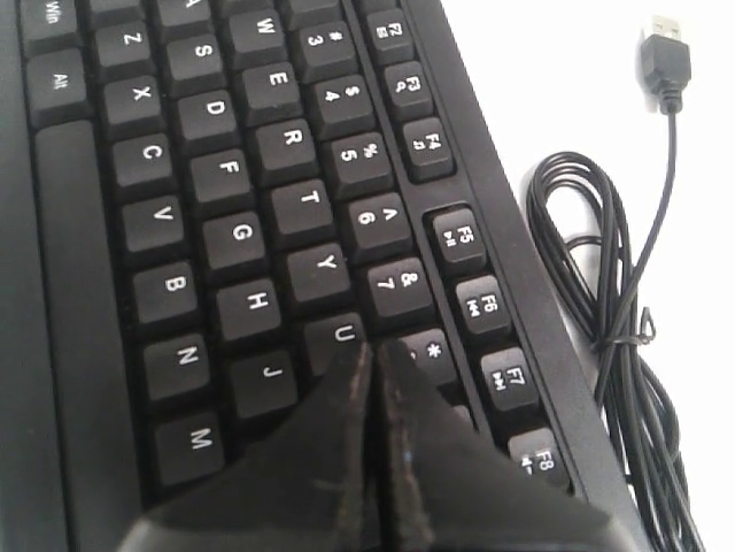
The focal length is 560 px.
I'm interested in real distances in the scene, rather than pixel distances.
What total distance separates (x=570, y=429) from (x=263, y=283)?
0.272ft

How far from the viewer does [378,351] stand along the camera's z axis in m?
0.110

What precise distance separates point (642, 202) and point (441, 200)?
0.071 meters

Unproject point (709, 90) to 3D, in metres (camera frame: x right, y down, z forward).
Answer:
(0.117, -0.056, 0.196)

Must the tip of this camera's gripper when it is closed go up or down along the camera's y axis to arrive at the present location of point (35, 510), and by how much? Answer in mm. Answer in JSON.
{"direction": "down", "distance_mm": 25}

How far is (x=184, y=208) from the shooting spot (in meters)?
0.153

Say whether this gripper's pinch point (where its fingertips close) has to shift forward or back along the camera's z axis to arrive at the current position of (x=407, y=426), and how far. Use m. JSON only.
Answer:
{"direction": "back", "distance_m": 0.039}

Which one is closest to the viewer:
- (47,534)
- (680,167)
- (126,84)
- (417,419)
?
(417,419)

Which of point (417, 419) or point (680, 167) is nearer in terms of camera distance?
point (417, 419)

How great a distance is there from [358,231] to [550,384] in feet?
0.201

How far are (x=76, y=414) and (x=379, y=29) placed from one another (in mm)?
132

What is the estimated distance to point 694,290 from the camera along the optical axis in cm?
17.2

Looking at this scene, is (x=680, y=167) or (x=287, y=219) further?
(x=680, y=167)

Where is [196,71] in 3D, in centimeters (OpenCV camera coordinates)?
(-4.9, -5.2, 16.3)

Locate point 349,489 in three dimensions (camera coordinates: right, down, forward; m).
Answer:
(-0.002, 0.026, 0.063)

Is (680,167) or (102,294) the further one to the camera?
(680,167)

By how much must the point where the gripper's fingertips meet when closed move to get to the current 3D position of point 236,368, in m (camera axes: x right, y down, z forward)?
(-0.033, -0.006, 0.017)

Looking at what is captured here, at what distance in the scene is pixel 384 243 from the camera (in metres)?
0.148

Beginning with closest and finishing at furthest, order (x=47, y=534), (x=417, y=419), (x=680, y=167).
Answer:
(x=417, y=419)
(x=47, y=534)
(x=680, y=167)

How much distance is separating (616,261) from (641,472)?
0.057 metres

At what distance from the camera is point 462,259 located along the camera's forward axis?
14.7 cm

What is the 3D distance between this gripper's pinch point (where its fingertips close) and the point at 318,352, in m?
0.025

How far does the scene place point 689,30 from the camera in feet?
0.670

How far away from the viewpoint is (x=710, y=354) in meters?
0.165

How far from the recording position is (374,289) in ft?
0.472

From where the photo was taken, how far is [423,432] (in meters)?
0.079

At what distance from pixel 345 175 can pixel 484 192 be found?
0.127 ft
